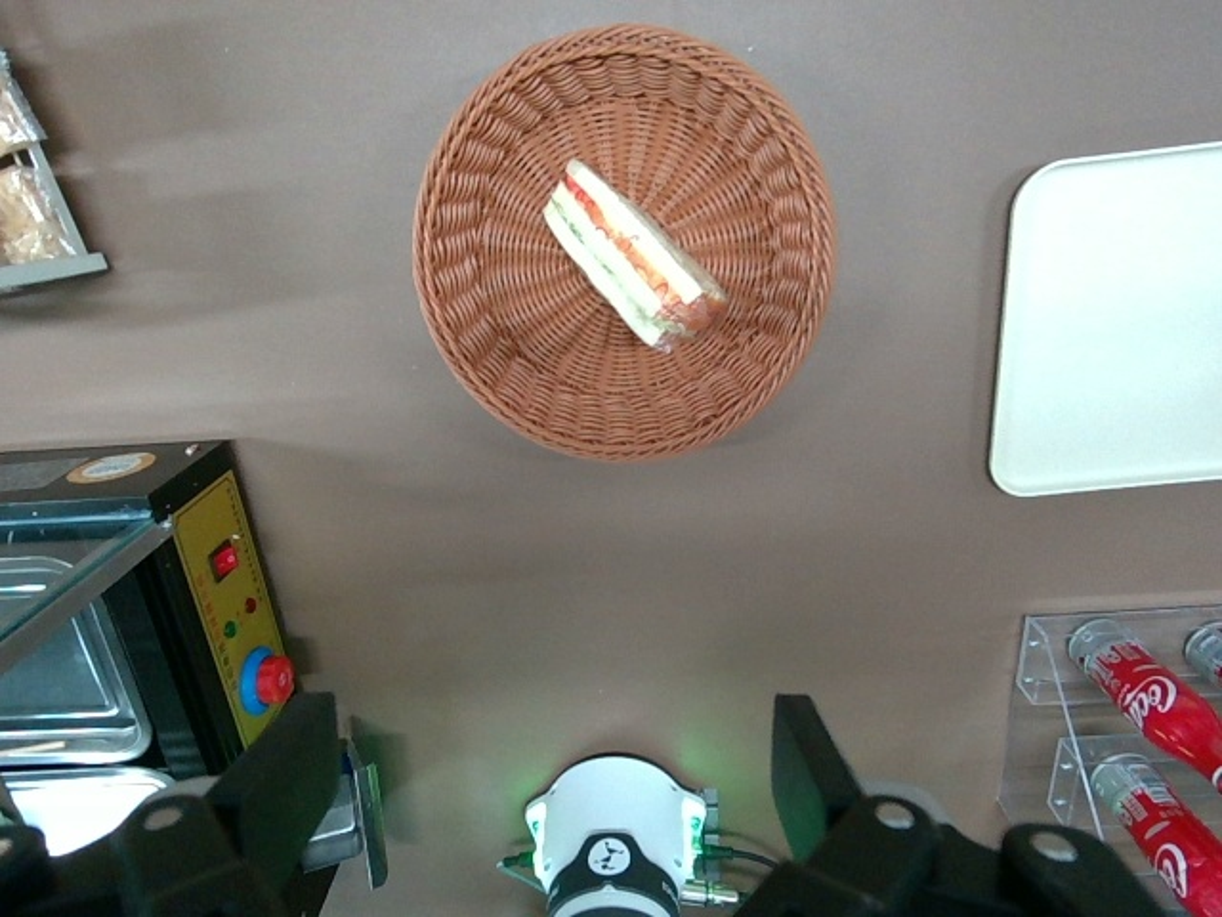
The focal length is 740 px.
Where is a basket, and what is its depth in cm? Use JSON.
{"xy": [497, 289], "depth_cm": 56.8}
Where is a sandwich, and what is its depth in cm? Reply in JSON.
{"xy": [631, 260], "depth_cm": 47.0}
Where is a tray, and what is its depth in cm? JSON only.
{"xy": [1125, 325], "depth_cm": 57.5}
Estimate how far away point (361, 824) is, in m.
0.697
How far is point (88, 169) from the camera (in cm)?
55.0
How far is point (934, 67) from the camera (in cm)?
51.1
